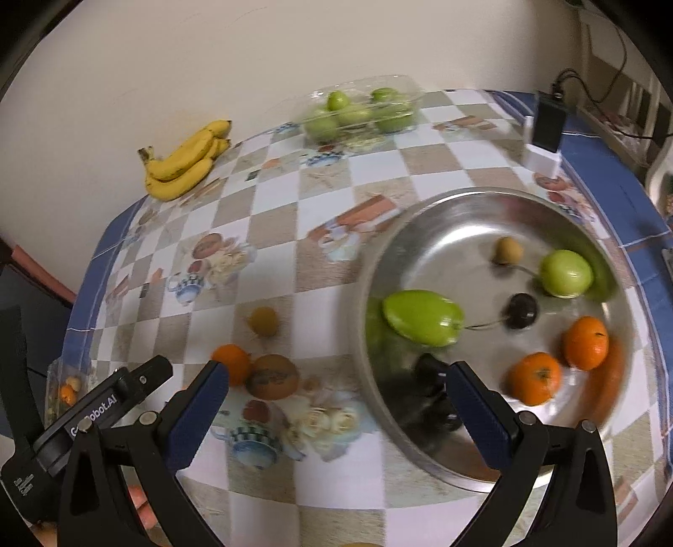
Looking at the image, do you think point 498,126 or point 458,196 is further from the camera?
point 498,126

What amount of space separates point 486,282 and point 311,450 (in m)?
0.19

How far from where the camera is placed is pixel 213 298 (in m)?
0.27

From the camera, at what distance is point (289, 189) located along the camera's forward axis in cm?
31.0

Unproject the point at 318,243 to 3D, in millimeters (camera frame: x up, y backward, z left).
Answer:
(45, -254, 17)

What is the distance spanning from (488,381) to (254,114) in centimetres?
55.3

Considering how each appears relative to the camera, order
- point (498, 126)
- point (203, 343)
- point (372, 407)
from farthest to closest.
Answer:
point (498, 126) → point (203, 343) → point (372, 407)

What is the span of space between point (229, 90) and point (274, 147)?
17.0cm

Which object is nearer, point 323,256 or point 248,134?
point 323,256

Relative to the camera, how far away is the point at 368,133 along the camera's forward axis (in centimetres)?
32.4

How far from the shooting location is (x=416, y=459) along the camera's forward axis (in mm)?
120

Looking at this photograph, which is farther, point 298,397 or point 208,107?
point 208,107

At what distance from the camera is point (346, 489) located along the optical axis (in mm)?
146

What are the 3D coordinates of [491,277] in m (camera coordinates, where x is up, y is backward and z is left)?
(0.010, -0.187, -0.130)

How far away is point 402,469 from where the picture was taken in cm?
14.3

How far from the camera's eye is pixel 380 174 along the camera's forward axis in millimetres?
277

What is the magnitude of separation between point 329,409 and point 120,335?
35.2 centimetres

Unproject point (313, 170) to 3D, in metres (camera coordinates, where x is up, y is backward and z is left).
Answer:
(0.156, -0.314, 0.028)

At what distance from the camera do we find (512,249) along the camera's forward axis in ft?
0.56

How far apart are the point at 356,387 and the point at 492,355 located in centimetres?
10.6

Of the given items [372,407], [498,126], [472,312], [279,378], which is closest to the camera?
[372,407]

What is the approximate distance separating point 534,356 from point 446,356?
6.7cm

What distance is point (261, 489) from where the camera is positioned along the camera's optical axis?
0.517ft

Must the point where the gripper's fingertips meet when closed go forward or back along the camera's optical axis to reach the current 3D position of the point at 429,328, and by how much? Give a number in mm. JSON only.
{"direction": "forward", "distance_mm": 30}

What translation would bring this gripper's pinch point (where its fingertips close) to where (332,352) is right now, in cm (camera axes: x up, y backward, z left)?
(-1.4, -7.1, 0.3)

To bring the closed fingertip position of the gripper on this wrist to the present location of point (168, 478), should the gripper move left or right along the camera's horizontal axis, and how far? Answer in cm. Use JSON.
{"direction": "left", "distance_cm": 4.2}

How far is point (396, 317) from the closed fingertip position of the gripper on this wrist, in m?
0.06
